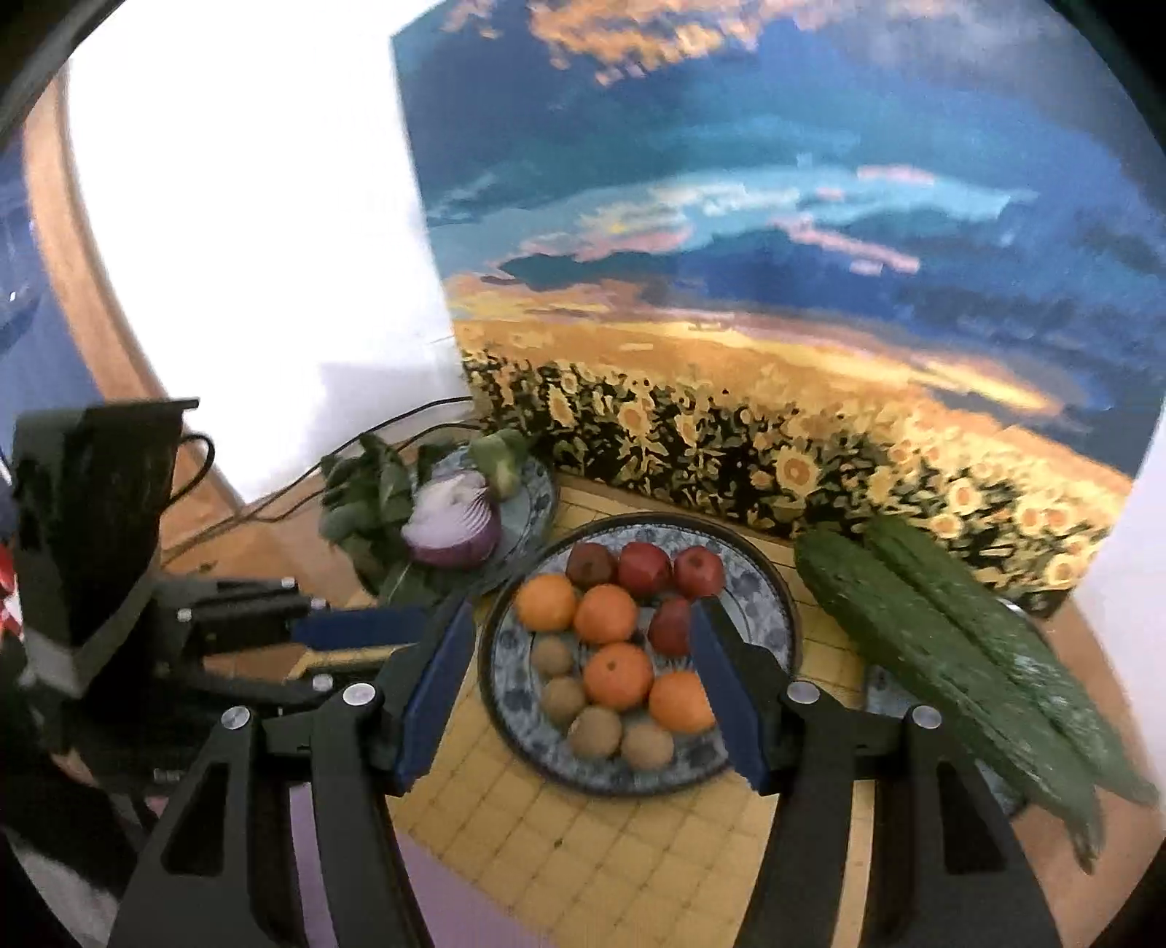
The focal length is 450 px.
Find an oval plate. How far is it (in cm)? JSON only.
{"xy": [758, 604], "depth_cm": 23.3}
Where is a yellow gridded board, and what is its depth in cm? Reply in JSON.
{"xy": [662, 870], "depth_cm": 15.0}
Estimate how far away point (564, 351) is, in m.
0.292
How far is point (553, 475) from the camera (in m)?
0.338
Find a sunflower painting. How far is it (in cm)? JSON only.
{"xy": [779, 267], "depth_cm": 18.0}
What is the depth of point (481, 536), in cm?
26.6
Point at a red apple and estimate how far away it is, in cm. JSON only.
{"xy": [698, 571], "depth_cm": 23.3}
